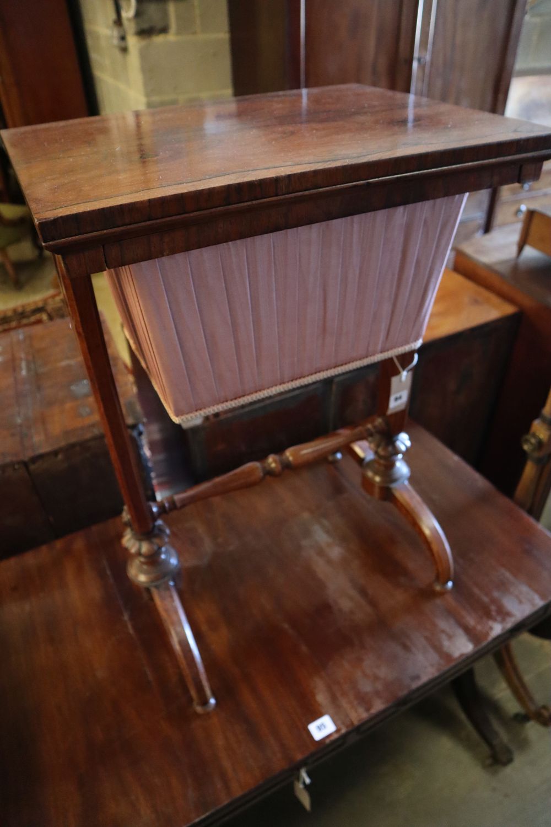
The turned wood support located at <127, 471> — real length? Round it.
61 centimeters
